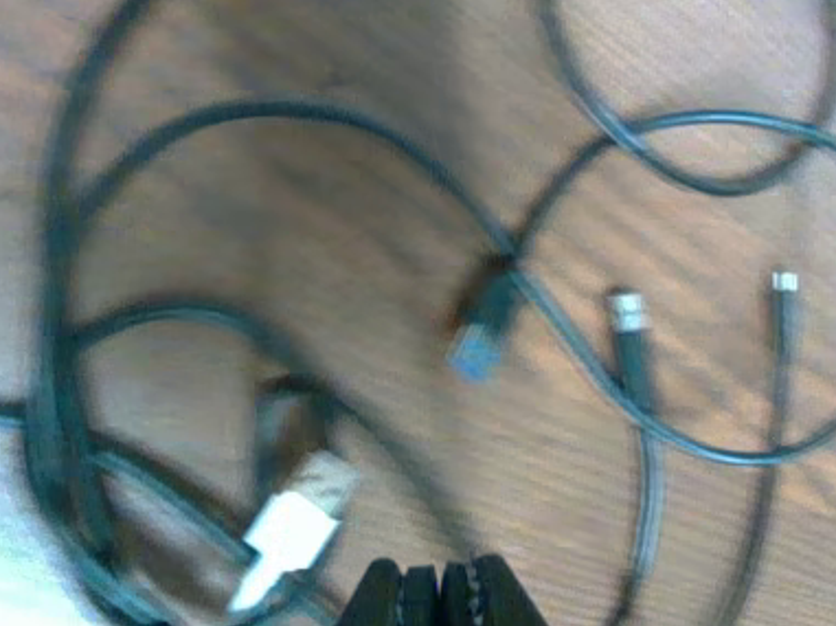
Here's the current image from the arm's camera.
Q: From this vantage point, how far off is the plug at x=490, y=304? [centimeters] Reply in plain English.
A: The plug at x=490, y=304 has a depth from the camera of 21.2 centimetres.
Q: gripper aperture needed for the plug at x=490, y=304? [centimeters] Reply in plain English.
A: Measured across, the plug at x=490, y=304 comes to 1.7 centimetres.
